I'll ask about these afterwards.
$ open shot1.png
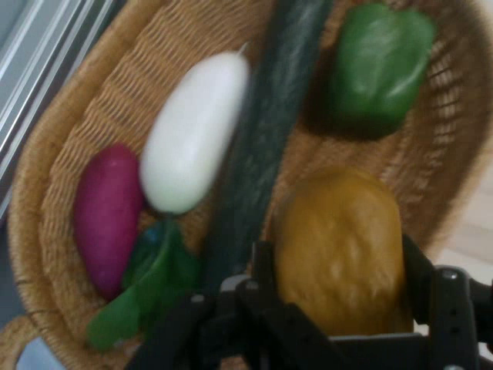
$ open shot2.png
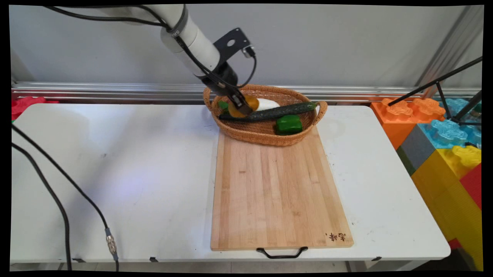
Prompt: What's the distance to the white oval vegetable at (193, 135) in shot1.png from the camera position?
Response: 13.3 inches.

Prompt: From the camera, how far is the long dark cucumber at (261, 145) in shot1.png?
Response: 13.0 inches.

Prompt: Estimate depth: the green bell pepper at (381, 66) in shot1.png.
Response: 12.2 inches.

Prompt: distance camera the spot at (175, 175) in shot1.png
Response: 13.3 inches.

